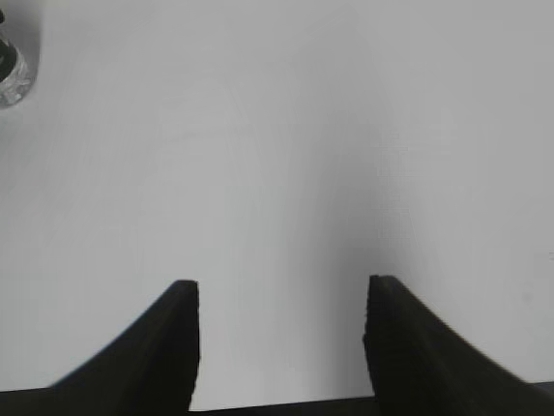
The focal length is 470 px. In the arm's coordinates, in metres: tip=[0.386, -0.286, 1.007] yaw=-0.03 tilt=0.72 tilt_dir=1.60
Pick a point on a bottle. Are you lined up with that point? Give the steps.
Bottle: pixel (3, 79)
Where the gripper would land if it went straight down: (292, 341)
Gap right in the picture ≈ -0.225 m
Gap up in the picture ≈ 0.200 m
Picture right, in the arm's axes = (cos(yaw), sin(yaw)) = (cos(-0.03), sin(-0.03)) = (1.000, -0.030)
Picture up, in the arm's axes = (-sin(yaw), cos(yaw)) = (0.030, 1.000)
Move = gap right × picture right + gap up × picture up = -0.225 × (1.000, -0.030) + 0.200 × (0.030, 1.000) = (-0.219, 0.207) m
Target = tip + move = (0.386, -0.286) + (-0.219, 0.207) = (0.167, -0.079) m
Distance to move = √((-0.219)² + 0.207²) = 0.301 m
Lined up (within 0.02 m)? 0.301 ≥ 0.02, so no
